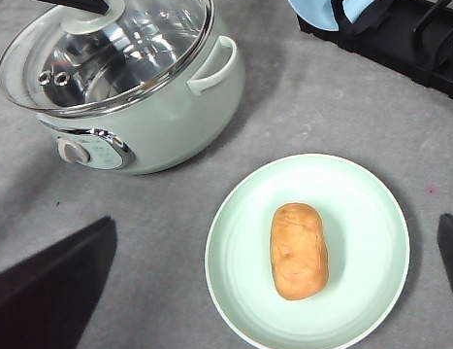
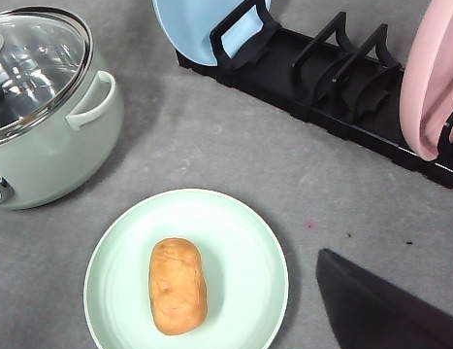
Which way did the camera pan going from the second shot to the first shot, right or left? left
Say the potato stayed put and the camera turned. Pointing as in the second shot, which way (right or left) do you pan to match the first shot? left
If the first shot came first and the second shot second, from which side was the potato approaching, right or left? right
